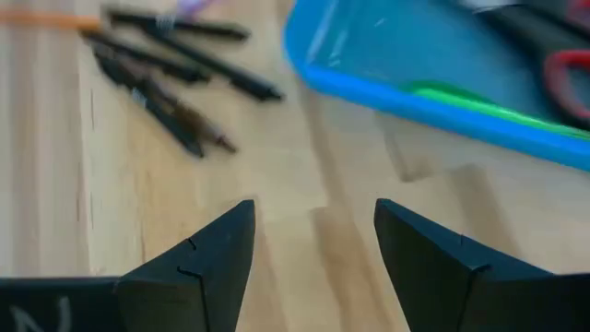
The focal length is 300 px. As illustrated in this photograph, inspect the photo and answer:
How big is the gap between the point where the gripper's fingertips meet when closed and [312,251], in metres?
0.074

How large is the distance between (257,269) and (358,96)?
116mm

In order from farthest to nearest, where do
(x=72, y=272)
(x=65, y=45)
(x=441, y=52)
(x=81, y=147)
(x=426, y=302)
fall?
(x=65, y=45) > (x=81, y=147) > (x=72, y=272) > (x=441, y=52) > (x=426, y=302)

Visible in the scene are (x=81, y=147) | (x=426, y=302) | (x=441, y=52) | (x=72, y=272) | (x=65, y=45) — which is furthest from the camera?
(x=65, y=45)

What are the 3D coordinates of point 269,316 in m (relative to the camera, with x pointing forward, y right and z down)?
(0.173, -0.014, 0.087)

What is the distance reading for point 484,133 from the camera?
143 millimetres

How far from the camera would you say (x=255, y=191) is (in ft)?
0.629

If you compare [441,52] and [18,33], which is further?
[18,33]

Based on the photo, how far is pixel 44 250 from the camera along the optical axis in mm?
220

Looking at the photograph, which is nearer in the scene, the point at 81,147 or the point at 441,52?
the point at 441,52

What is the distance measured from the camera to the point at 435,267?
0.071 m

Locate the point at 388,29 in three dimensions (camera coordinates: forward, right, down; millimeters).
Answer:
(192, 61, -87)

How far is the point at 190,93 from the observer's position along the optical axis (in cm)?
22.0

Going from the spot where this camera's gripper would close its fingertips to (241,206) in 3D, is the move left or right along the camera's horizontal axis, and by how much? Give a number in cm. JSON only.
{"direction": "left", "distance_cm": 2.7}

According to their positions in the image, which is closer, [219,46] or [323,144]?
[323,144]

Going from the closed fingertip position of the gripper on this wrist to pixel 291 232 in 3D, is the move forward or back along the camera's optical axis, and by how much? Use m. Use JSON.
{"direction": "forward", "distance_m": 0.072}

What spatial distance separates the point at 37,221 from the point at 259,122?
0.619 ft

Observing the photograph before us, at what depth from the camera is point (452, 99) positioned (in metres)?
0.148

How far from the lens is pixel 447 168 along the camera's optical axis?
0.169 meters

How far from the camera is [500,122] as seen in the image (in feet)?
0.433

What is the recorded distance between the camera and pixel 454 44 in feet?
0.589

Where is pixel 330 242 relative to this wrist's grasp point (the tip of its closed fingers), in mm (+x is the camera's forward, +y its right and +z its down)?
(66, 11, 26)

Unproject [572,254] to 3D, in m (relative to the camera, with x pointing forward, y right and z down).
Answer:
(0.147, 0.138, 0.044)

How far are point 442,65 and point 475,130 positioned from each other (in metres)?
0.054

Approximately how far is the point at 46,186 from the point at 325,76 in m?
0.232

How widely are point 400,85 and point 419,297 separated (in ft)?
0.450

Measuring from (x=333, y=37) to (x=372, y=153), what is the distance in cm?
7.9
